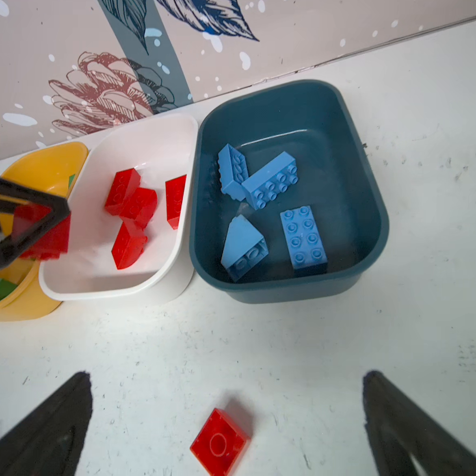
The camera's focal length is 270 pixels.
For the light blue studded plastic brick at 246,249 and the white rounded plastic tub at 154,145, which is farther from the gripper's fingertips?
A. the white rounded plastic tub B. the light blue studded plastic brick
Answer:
A
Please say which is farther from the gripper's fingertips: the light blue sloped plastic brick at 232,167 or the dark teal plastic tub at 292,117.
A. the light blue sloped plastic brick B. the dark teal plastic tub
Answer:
B
